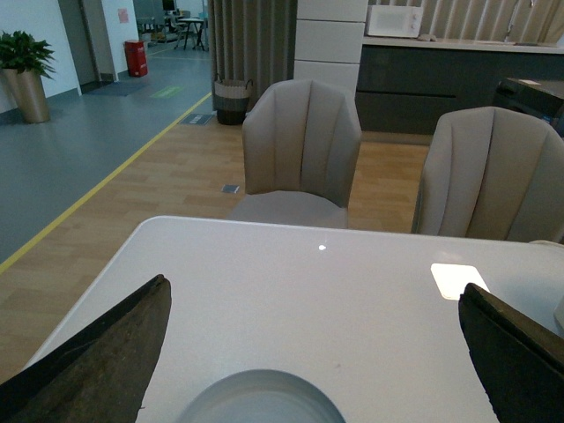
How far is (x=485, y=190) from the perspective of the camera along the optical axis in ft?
3.80

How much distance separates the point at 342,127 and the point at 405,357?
83.1 centimetres

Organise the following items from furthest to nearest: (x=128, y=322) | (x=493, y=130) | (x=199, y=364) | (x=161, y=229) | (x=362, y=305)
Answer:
(x=493, y=130), (x=161, y=229), (x=362, y=305), (x=199, y=364), (x=128, y=322)

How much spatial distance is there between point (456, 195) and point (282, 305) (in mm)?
837

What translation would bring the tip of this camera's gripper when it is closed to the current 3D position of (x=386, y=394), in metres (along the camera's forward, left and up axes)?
(0.342, -0.124, -0.205)

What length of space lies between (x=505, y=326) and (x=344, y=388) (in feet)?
1.37

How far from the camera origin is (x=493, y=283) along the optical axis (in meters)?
0.64

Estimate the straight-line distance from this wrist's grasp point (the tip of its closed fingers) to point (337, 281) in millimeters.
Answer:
553

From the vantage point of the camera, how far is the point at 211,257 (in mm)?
694

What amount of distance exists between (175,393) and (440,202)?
98.8 cm

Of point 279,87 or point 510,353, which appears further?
point 279,87

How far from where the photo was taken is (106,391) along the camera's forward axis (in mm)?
70

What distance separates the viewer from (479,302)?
9.1 centimetres

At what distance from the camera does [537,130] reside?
3.483 ft

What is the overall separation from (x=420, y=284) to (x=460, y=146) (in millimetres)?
654

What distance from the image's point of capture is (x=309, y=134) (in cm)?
123.3

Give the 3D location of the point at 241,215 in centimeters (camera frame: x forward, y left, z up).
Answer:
(125.4, 14.1, 0.3)

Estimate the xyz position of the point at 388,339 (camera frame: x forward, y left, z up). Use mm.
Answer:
(524, -159, -184)

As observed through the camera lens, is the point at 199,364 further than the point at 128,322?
Yes

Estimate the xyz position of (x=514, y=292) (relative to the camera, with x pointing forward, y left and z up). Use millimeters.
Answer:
(621, -414, -135)

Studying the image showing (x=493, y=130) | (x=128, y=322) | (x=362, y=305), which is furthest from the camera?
(x=493, y=130)

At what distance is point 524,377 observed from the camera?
76 millimetres

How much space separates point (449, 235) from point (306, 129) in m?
0.62

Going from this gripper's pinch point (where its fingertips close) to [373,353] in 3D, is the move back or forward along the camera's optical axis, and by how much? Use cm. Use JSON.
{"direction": "forward", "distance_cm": 39.8}

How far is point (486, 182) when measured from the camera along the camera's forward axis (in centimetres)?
114.7

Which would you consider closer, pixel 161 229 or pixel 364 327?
pixel 364 327

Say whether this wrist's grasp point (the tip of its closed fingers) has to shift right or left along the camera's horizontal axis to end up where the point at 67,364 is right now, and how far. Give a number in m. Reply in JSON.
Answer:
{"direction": "left", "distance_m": 0.049}
